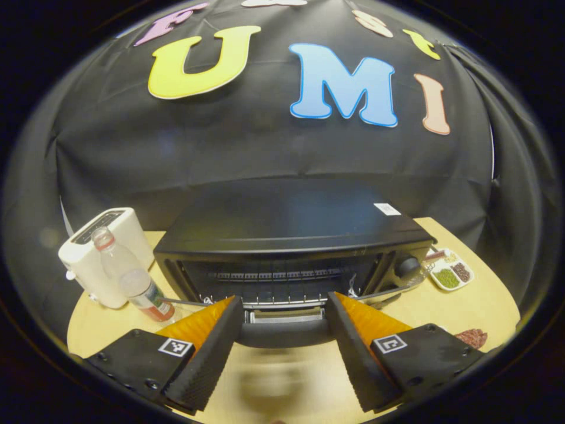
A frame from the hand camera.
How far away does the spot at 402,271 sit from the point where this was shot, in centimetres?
19.5 cm.
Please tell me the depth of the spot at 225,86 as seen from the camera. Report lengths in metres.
0.369 m.
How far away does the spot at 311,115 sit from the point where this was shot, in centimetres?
43.3 cm.
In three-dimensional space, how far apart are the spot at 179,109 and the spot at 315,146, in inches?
15.5 in.
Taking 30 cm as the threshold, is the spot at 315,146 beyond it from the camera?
Yes.
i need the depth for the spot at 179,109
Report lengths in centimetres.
37.5 cm.
